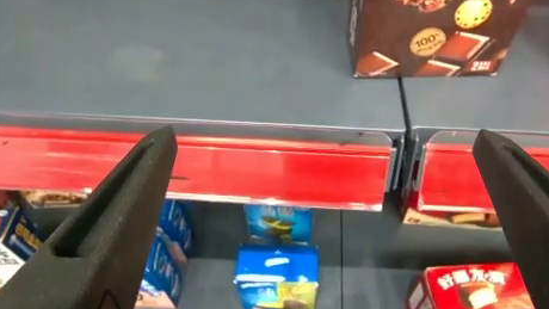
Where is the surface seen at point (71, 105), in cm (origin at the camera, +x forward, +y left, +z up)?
(24.1, 12.2, 3.0)

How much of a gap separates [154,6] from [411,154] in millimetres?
225

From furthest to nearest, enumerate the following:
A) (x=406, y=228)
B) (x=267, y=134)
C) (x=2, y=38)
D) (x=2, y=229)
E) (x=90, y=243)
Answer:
(x=406, y=228)
(x=2, y=229)
(x=2, y=38)
(x=267, y=134)
(x=90, y=243)

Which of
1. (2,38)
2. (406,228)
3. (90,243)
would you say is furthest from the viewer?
(406,228)

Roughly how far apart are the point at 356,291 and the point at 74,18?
496mm

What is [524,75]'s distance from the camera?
0.773ft

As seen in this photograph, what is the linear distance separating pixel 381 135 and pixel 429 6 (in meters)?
0.07

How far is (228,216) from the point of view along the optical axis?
0.66m

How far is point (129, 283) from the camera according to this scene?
9.1 centimetres

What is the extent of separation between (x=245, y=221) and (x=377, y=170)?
46.0 cm

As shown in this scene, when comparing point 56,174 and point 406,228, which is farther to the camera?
point 406,228

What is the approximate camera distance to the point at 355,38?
22.7 cm

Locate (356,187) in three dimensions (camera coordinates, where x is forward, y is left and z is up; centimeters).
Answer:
(22.4, -4.8, -1.9)

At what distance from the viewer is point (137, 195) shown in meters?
0.10

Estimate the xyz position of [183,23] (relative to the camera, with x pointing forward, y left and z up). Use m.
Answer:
(0.292, 0.067, 0.097)

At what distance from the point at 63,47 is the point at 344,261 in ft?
1.57

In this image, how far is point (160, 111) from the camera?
23.4cm

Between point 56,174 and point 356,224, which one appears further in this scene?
point 356,224

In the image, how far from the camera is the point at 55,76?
26.0 centimetres

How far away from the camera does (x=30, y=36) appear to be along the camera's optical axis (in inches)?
11.44

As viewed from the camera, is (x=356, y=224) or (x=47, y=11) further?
(x=356, y=224)

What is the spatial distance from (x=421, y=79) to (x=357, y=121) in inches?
2.22

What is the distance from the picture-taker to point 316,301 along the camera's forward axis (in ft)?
1.88
